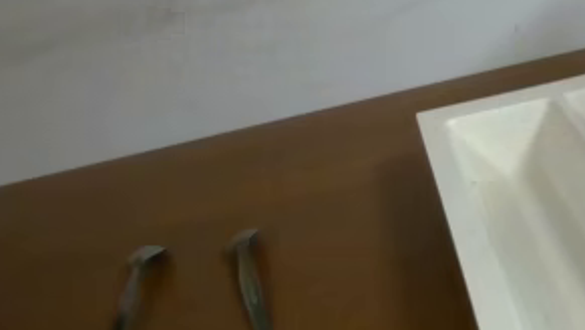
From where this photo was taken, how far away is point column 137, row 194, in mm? The camera is 580 mm from point column 137, row 194.
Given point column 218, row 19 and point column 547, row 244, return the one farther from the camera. Point column 218, row 19.
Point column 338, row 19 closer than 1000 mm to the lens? yes
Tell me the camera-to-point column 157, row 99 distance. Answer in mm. Depth: 635 mm.
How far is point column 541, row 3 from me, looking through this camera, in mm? Close to 574 mm.
